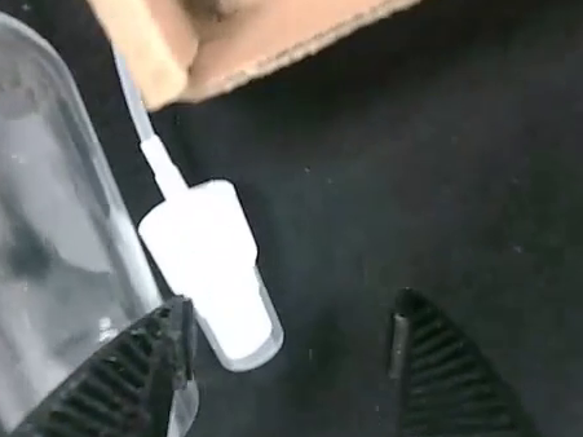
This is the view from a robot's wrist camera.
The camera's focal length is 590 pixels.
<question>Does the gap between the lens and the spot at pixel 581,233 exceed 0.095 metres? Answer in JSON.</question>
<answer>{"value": true}</answer>
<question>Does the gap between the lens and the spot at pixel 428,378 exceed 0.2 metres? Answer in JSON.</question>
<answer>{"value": false}</answer>
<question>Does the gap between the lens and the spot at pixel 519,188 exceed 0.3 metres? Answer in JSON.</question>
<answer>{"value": false}</answer>
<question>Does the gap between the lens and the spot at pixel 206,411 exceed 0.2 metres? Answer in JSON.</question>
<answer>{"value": false}</answer>
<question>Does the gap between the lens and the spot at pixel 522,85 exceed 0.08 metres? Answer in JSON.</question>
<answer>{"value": true}</answer>
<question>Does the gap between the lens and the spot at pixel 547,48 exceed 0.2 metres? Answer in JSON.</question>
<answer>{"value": false}</answer>
